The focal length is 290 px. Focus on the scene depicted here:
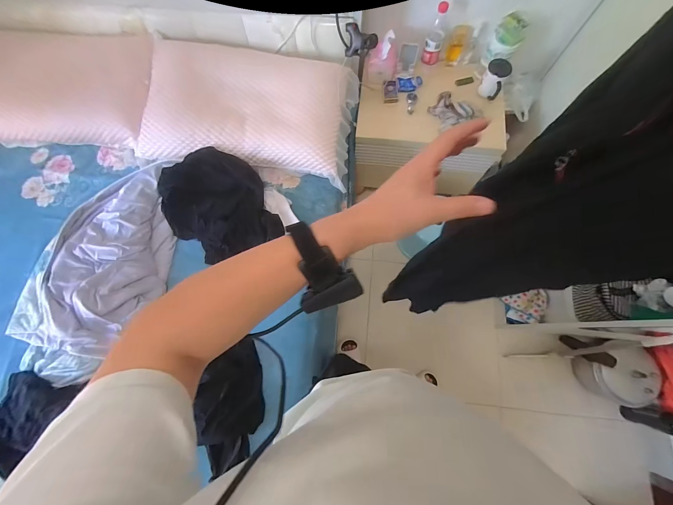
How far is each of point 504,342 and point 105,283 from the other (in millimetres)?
1671

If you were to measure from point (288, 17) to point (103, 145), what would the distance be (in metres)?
0.82

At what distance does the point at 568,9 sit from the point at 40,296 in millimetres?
2112

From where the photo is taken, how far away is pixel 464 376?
1.44 m

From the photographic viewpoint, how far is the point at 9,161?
1.11 meters

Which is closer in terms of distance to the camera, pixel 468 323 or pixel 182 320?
pixel 182 320

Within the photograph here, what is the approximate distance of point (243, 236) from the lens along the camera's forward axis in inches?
35.03

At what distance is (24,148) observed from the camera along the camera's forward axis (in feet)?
3.57

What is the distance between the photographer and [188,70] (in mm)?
1036

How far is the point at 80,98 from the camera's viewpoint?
113.3 centimetres

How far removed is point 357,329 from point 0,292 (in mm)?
1419

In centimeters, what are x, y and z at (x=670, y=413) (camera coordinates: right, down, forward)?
(146.1, 70.4, 124.8)

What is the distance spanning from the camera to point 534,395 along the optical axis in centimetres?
134.1

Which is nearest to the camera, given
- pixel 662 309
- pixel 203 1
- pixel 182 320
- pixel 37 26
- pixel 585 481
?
pixel 182 320

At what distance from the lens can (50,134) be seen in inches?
42.32

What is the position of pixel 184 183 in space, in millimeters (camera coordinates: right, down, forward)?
(-500, -225, 938)

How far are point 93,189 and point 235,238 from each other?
0.62 m

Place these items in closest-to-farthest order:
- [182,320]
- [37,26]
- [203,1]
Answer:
[182,320] < [203,1] < [37,26]

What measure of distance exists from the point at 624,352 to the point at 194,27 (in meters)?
2.13

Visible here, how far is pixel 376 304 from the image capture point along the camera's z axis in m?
1.46

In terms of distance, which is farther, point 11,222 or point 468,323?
point 468,323

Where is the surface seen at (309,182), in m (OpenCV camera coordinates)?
(-0.096, -0.251, 1.021)

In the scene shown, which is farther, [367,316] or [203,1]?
[367,316]
